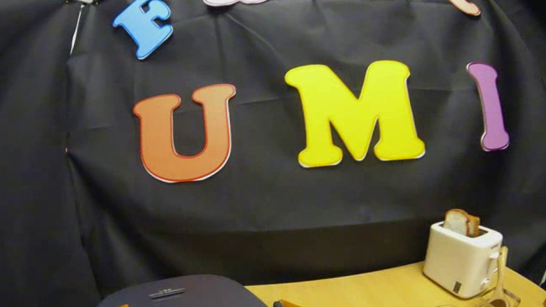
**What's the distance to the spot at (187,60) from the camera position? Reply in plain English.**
0.731 meters from the camera.

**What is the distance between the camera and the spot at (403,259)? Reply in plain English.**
It's 0.657 meters away.

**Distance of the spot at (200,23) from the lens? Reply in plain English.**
Its depth is about 0.733 meters.

